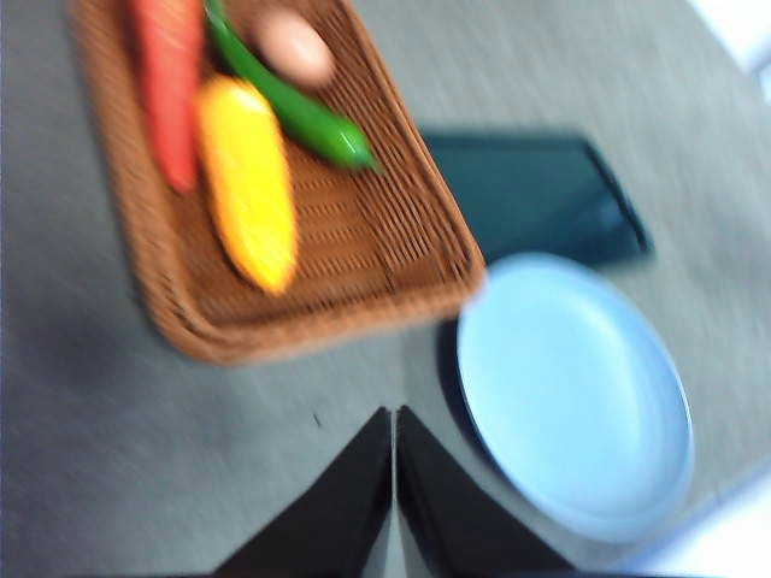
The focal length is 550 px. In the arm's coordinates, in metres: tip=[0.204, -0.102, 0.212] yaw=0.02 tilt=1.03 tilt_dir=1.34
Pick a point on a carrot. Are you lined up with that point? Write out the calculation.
Carrot: pixel (169, 84)
Where the gripper would land if it went straight down: (246, 566)
Gap right in the image ≈ -0.097 m
Gap up in the image ≈ 0.249 m
Image right, in the arm's axes = (cos(yaw), sin(yaw)) = (cos(0.02), sin(0.02)) = (1.000, 0.020)
Image up, in the arm's axes = (-sin(yaw), cos(yaw)) = (-0.020, 1.000)
Move = gap right · image right + gap up · image up = -0.097 · (1.000, 0.020) + 0.249 · (-0.020, 1.000) = (-0.102, 0.247) m
Target = tip + move = (0.204, -0.102) + (-0.102, 0.247) = (0.102, 0.145) m
Distance to move = √((-0.102)² + 0.247²) = 0.267 m
Lined up (within 0.02 m)? 0.267 ≥ 0.02, so no
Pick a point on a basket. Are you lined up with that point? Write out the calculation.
Basket: pixel (396, 259)
Where the gripper would land if it went straight down: (246, 566)
Gap right in the image ≈ 0.067 m
Gap up in the image ≈ 0.189 m
Image right, in the arm's axes = (cos(yaw), sin(yaw)) = (cos(0.02), sin(0.02)) = (1.000, 0.020)
Image up, in the arm's axes = (-sin(yaw), cos(yaw)) = (-0.020, 1.000)
Move = gap right · image right + gap up · image up = 0.067 · (1.000, 0.020) + 0.189 · (-0.020, 1.000) = (0.063, 0.190) m
Target = tip + move = (0.204, -0.102) + (0.063, 0.190) = (0.267, 0.088) m
Distance to move = √(0.063² + 0.190²) = 0.200 m
Lined up (within 0.02 m)? 0.200 ≥ 0.02, so no
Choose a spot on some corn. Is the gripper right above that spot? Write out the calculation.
Corn: pixel (247, 181)
Where the gripper would land if it went straight down: (246, 566)
Gap right in the image ≈ -0.040 m
Gap up in the image ≈ 0.184 m
Image right, in the arm's axes = (cos(yaw), sin(yaw)) = (cos(0.02), sin(0.02)) = (1.000, 0.020)
Image up, in the arm's axes = (-sin(yaw), cos(yaw)) = (-0.020, 1.000)
Move = gap right · image right + gap up · image up = -0.040 · (1.000, 0.020) + 0.184 · (-0.020, 1.000) = (-0.044, 0.183) m
Target = tip + move = (0.204, -0.102) + (-0.044, 0.183) = (0.160, 0.081) m
Distance to move = √((-0.044)² + 0.183²) = 0.188 m
Lined up (within 0.02 m)? 0.188 ≥ 0.02, so no
